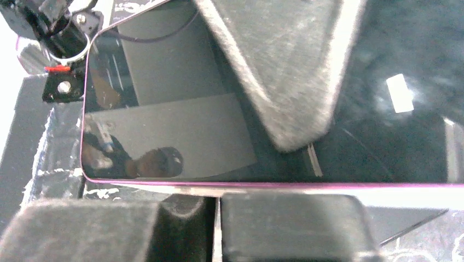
* **TCP lateral offset to the purple phone:** Left: 1.2 cm
